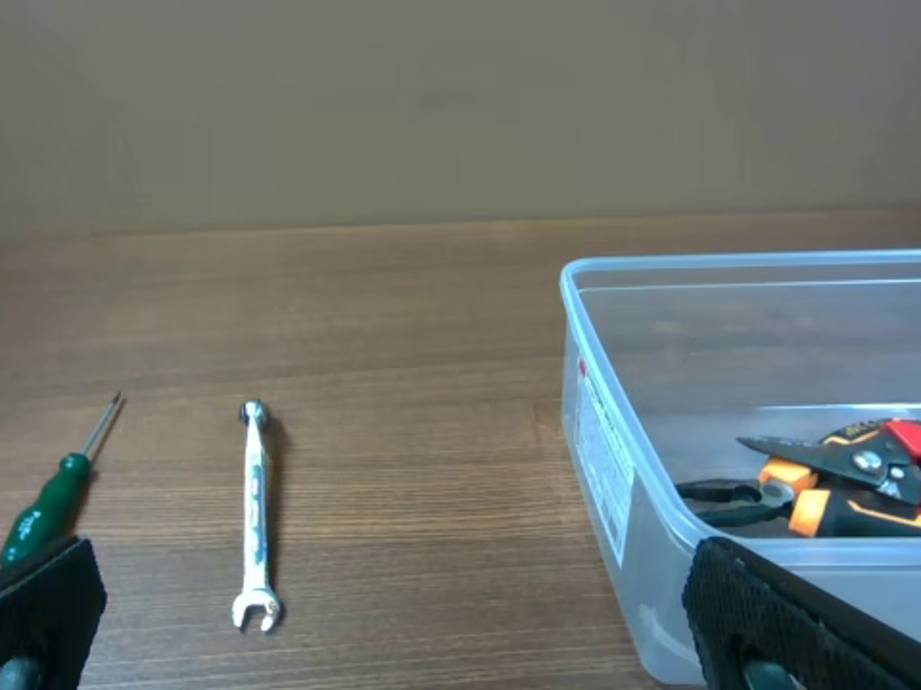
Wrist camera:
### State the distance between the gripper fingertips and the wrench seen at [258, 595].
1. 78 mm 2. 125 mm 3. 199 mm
3

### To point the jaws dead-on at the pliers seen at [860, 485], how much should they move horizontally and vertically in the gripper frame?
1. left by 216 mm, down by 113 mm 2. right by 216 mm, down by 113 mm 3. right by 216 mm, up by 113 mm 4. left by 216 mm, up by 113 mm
2

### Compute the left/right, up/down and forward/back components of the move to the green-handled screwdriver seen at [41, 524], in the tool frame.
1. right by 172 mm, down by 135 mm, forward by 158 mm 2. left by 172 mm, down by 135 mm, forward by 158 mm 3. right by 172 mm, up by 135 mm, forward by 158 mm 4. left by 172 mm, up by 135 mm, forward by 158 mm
2

